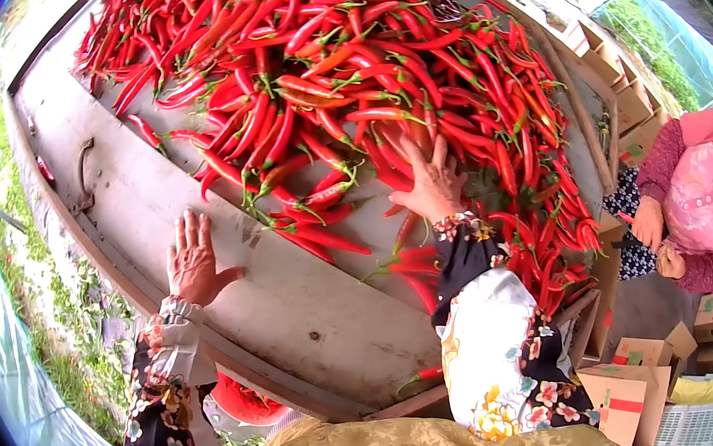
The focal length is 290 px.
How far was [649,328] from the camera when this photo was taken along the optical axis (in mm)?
1118

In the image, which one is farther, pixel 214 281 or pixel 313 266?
pixel 313 266

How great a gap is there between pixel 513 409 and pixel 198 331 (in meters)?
0.331

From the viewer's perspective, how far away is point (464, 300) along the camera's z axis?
0.317 meters

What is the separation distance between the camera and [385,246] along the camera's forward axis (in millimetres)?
471

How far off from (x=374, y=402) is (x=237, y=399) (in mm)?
559

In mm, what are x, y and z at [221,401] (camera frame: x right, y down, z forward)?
(-422, 527, 678)

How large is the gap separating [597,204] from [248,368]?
2.942 feet

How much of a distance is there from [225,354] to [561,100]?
99.5 cm

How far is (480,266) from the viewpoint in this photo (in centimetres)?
32.0

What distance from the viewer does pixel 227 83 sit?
431mm

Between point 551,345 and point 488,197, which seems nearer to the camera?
point 551,345

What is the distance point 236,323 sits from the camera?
399 mm

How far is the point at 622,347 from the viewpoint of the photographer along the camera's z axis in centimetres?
106.1

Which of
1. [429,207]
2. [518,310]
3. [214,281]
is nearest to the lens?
[518,310]

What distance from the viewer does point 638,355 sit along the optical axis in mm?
923

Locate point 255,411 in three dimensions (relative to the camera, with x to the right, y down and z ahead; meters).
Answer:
(-0.326, 0.565, 0.704)

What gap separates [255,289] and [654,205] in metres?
0.835

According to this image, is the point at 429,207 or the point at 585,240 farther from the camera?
the point at 585,240

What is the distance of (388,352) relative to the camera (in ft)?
1.445

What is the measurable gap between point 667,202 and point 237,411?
130.5cm

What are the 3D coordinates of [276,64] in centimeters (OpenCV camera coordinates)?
(-15.2, -28.0, 45.1)

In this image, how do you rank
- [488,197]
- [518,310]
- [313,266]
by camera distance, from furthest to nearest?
[488,197] → [313,266] → [518,310]
